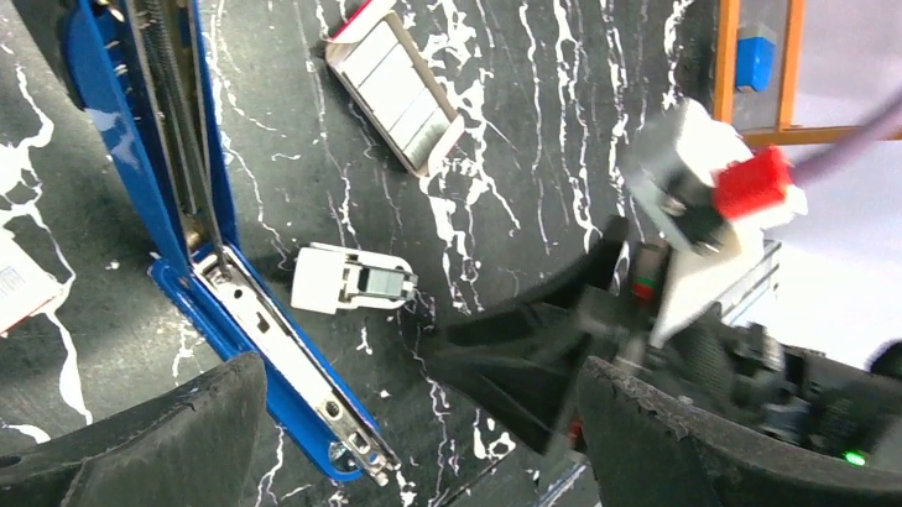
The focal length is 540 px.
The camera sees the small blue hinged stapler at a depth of 9.8 centimetres.
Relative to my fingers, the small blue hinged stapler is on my left.
